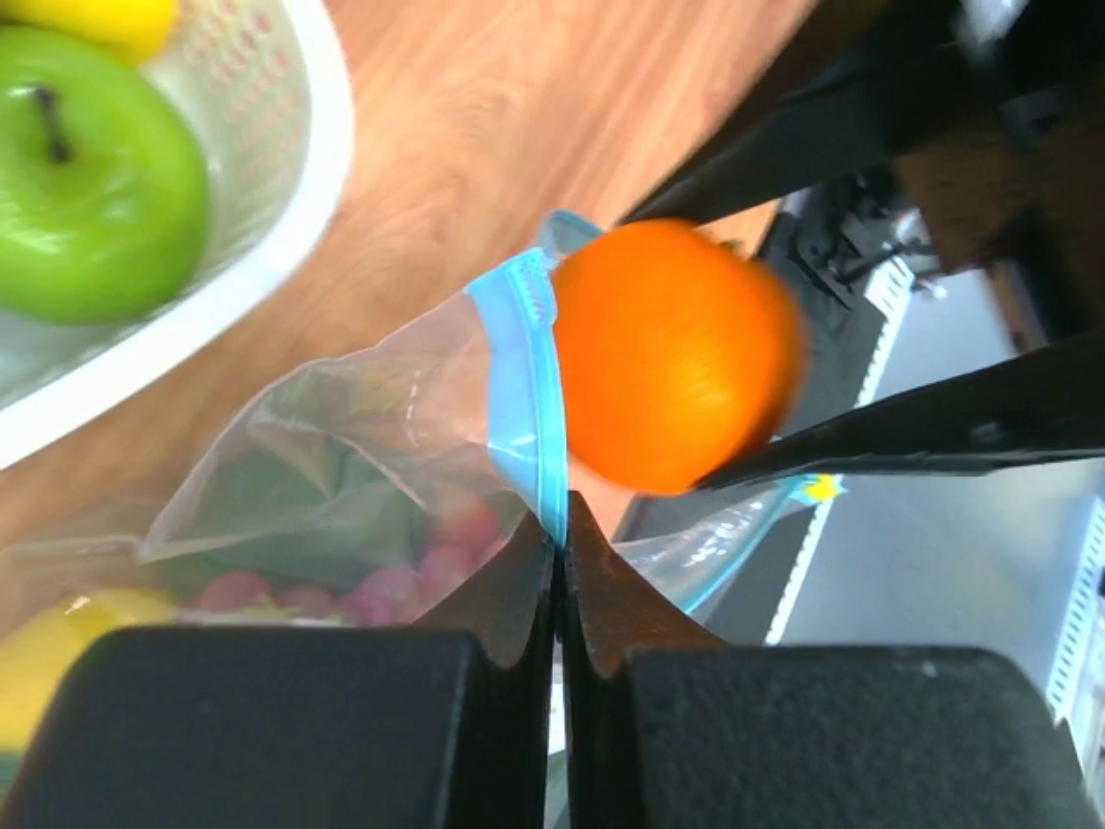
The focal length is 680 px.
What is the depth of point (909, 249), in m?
0.48
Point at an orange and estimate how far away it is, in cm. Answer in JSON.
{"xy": [681, 335], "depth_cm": 15.2}
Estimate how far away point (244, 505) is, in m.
0.26
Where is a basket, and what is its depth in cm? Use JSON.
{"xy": [254, 73], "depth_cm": 22.1}
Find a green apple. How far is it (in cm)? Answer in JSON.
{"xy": [106, 190], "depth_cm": 18.3}
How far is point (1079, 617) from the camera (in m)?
0.61
